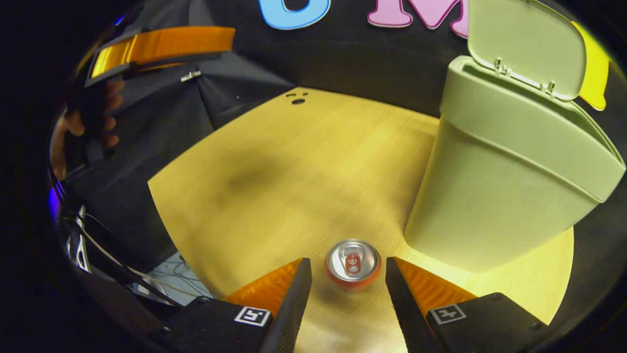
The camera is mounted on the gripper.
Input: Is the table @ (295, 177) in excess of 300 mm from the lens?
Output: Yes
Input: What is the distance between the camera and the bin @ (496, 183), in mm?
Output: 111 mm
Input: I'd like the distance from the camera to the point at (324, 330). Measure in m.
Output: 0.190 m
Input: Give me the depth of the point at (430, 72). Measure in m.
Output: 0.393 m
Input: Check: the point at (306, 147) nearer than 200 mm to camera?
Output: No
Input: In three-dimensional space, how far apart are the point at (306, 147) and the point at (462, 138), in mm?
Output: 395 mm
